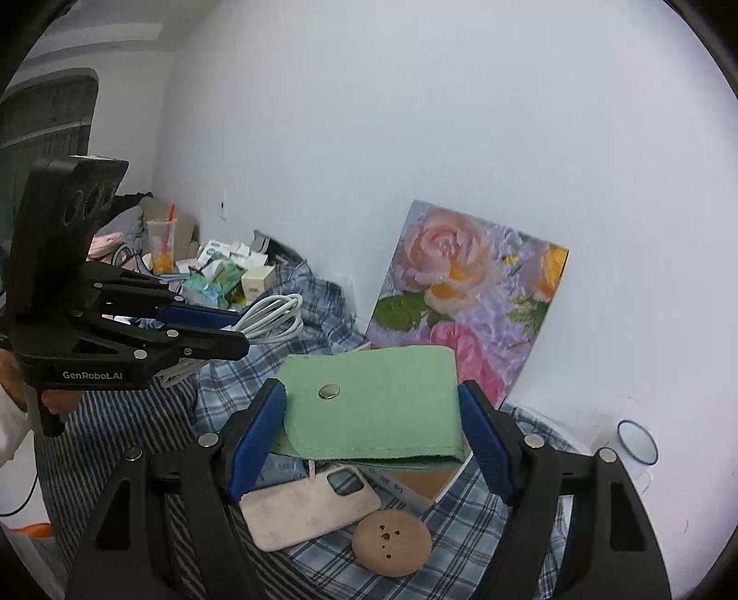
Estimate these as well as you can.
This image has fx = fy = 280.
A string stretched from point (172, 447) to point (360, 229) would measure 0.548 m.
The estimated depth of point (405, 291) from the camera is 0.526 m.
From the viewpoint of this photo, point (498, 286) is 0.421 m away.
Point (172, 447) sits 0.238 m from the camera.
